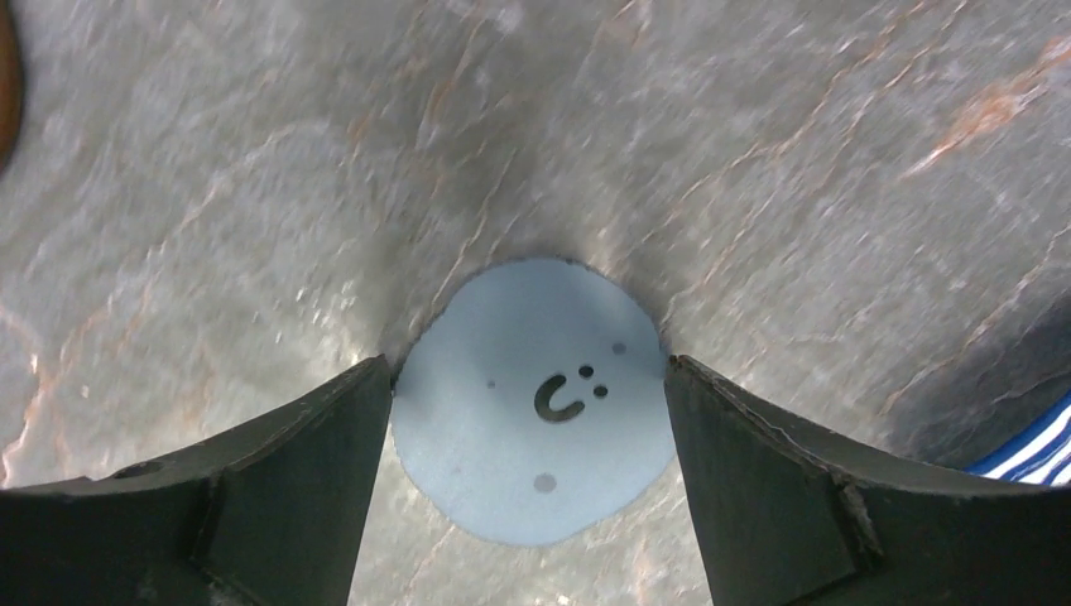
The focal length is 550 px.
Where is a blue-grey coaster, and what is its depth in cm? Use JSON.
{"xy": [529, 417], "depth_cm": 15.7}
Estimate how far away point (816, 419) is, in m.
0.163
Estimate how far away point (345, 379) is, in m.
0.122
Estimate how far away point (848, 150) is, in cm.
14.1
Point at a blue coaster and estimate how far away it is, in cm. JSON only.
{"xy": [1032, 460], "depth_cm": 14.2}
